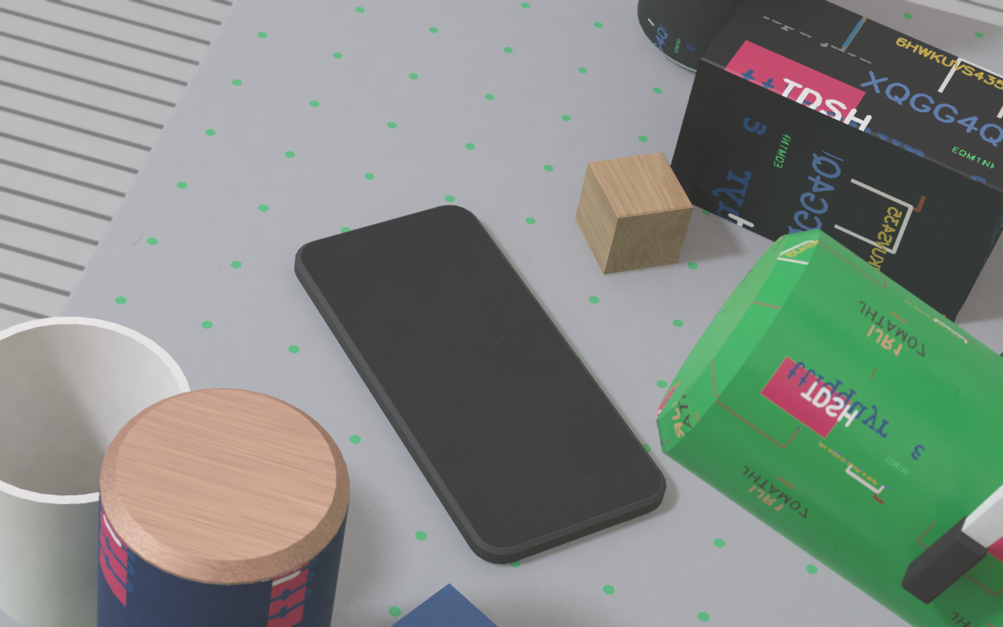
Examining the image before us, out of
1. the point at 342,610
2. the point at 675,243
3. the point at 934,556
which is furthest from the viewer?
the point at 675,243

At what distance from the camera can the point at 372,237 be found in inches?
31.29

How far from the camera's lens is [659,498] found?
0.730 meters

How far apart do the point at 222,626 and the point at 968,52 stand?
0.514 metres

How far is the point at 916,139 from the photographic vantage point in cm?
78.4

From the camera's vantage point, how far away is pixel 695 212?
0.843 meters

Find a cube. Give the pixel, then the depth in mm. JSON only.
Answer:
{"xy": [633, 212], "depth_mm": 791}

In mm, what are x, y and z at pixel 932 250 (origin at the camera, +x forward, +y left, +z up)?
(802, -162, 24)

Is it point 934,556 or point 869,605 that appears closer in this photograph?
point 934,556

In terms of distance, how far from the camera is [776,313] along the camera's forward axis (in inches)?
20.22

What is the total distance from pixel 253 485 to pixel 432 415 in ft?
0.598

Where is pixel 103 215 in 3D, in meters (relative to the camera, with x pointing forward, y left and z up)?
(2.078, 0.388, 0.096)

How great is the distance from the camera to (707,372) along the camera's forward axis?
520mm

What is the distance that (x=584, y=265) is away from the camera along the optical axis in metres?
0.813

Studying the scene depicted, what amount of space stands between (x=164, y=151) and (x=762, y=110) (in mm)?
230

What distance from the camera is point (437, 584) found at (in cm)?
69.9

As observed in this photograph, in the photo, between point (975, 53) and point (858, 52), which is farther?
point (975, 53)

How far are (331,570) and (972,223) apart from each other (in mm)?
323
